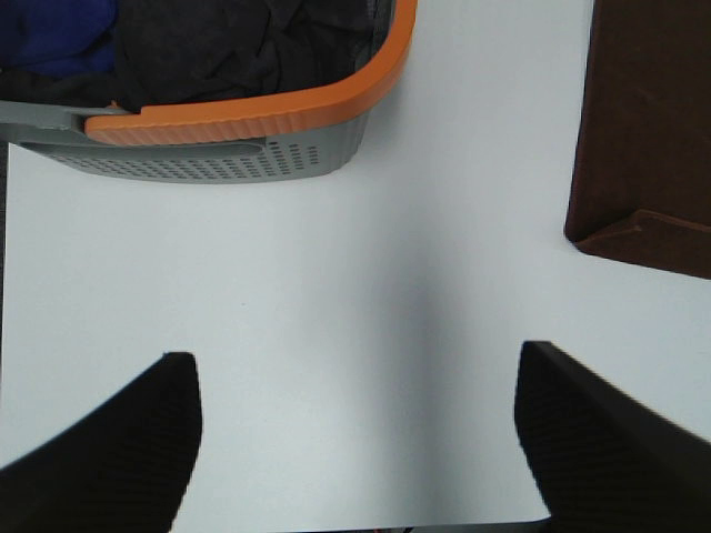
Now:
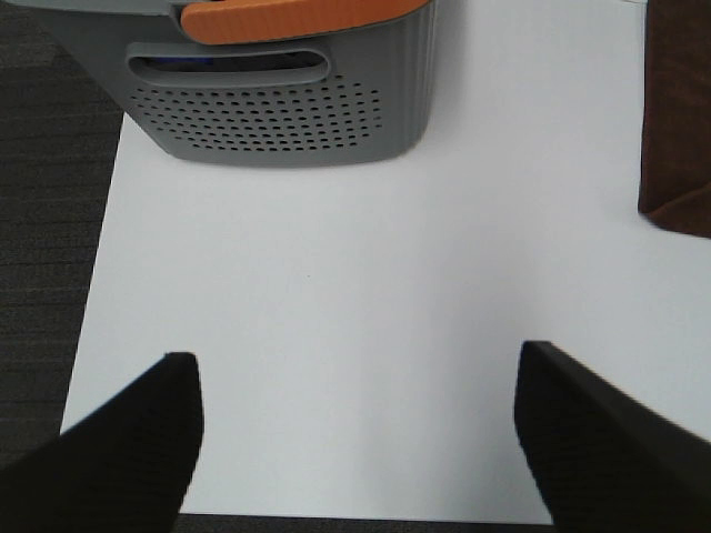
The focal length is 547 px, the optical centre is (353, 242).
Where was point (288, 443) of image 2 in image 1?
[232, 476]
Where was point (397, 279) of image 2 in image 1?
[333, 308]
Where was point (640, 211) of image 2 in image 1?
[566, 236]
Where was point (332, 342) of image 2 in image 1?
[271, 375]
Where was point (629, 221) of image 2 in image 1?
[555, 244]
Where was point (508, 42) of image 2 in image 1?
[450, 35]
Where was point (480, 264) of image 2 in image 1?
[415, 292]
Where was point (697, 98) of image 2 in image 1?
[632, 113]
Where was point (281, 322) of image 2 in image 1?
[217, 356]
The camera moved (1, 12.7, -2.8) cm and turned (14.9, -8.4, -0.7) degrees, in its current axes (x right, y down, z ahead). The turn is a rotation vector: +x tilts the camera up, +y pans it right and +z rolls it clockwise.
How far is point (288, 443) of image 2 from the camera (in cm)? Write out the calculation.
Match in image 1: (232, 476)
Lens distortion: small
Without the rotation = (232, 476) rotated by (-14.9, 8.4, 0.7) degrees = (297, 660)
Parallax in y = 660 - 443 = 217 px
Pixels from centre = 660 - 242 = 418 px
Depth = (focal length * move down - pixels from centre * move ahead) / parallax = (547 * 12.7 - 418 * (-2.8)) / 217 = (6946.9 - (-1170.4)) / 217 = 8117.3 / 217 = 37.4 cm
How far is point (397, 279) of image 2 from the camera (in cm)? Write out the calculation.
Match in image 1: (333, 308)
Lens distortion: small
Without the rotation = (333, 308) rotated by (-14.9, 8.4, 0.7) degrees = (414, 462)
Parallax in y = 462 - 279 = 183 px
Pixels from centre = 462 - 242 = 220 px
Depth = (focal length * move down - pixels from centre * move ahead) / parallax = (547 * 12.7 - 220 * (-2.8)) / 183 = (6946.9 - (-616)) / 183 = 7562.9 / 183 = 41.3 cm
